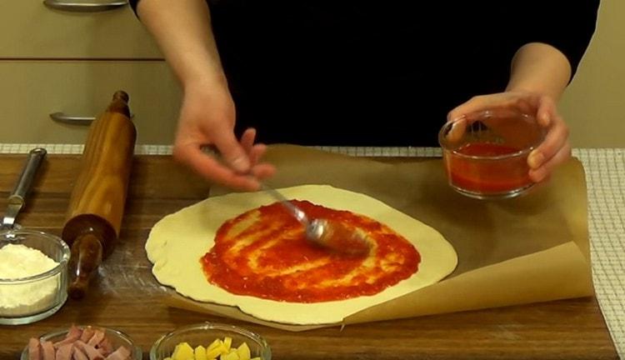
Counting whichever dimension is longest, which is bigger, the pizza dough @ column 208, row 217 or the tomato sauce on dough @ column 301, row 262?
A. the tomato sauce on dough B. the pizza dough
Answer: B.
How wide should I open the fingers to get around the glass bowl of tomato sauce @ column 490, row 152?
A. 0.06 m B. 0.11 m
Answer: B.
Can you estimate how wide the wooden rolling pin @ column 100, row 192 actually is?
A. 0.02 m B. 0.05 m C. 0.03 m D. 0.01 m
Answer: B.
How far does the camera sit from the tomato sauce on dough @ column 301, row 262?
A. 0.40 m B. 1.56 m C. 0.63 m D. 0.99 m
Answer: B.
